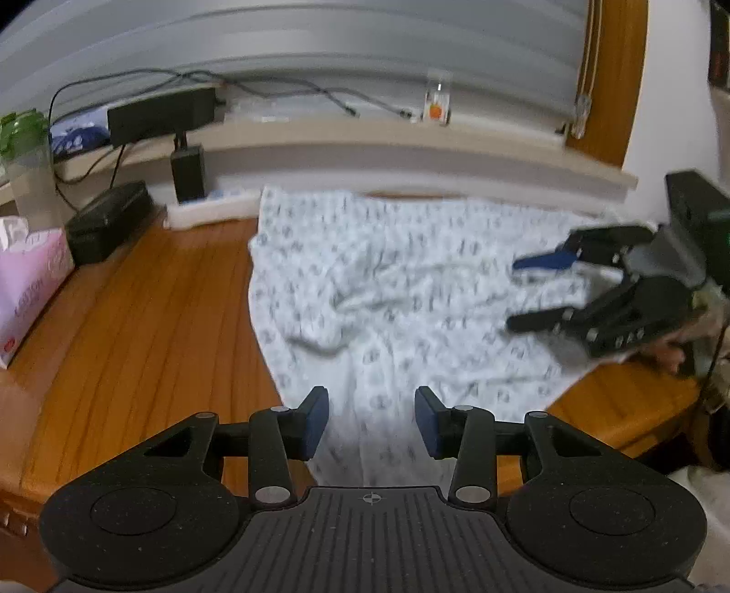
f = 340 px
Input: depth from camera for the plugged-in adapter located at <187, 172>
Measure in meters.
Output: 0.342
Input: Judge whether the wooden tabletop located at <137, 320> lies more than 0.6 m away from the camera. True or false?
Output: False.
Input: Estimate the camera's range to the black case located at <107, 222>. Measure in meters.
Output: 0.286
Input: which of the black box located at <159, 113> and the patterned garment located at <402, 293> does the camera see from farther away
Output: black box
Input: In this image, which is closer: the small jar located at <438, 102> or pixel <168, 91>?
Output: pixel <168, 91>
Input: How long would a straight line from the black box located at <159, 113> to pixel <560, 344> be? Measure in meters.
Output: 0.501
